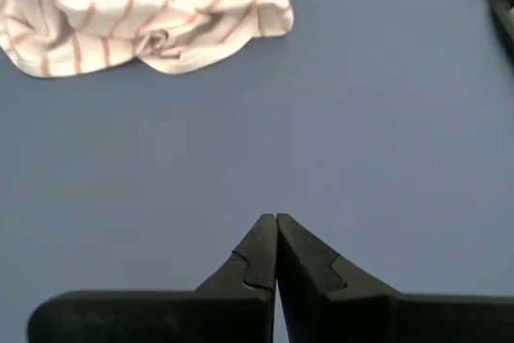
the red-striped white towel at [62, 37] lateral side vs the fingertips: left
approach-axis distance from the fingertips to the red-striped white towel at [62, 37]: 10.8 inches
